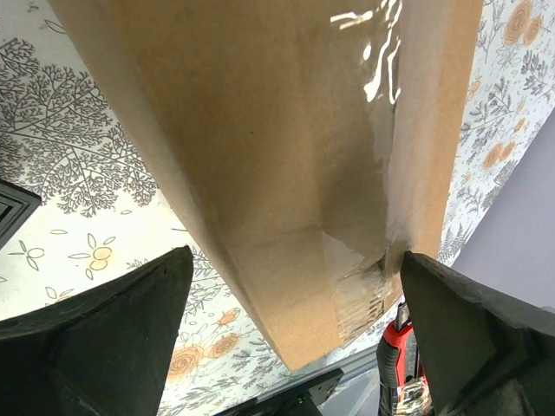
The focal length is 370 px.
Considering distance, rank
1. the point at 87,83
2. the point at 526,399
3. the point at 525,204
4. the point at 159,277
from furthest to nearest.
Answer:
1. the point at 525,204
2. the point at 87,83
3. the point at 159,277
4. the point at 526,399

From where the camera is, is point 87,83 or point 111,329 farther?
point 87,83

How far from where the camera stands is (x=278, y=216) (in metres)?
0.099

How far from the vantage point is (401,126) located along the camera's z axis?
0.102 m

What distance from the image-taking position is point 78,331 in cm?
7.5

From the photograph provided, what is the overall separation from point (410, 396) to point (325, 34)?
23.0 centimetres

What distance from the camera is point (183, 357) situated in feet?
1.034

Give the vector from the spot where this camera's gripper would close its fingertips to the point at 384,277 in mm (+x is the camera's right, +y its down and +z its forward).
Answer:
(36, 8, 2)

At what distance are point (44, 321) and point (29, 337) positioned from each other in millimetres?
16

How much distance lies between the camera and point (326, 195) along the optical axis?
0.103m

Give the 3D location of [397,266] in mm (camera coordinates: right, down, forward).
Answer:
(49, 24, 150)

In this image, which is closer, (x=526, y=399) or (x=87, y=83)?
(x=526, y=399)

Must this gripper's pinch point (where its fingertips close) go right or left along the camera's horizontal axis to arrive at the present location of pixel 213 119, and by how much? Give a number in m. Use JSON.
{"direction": "left", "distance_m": 0.021}

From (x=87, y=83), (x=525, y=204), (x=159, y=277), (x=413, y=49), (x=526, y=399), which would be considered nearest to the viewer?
(x=526, y=399)

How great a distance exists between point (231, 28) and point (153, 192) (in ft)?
0.535

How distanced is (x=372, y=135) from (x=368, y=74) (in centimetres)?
1.8

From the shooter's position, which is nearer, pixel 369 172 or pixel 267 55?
pixel 267 55

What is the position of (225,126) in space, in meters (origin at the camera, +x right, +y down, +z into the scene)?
(-0.010, -0.016, 0.076)

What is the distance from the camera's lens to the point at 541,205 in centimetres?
53.7

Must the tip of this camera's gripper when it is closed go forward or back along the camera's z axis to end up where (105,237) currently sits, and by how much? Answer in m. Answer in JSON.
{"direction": "forward", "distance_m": 0.064}

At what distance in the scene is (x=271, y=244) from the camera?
0.105 meters

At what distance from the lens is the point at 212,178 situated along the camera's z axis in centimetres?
8.2

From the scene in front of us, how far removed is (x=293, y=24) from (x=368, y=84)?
0.026 m

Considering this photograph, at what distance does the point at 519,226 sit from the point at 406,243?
21.03 inches

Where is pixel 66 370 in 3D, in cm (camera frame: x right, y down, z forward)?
(-3.9, 3.0, 7.1)

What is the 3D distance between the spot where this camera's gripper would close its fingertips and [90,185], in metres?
0.115

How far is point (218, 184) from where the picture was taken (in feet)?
0.276
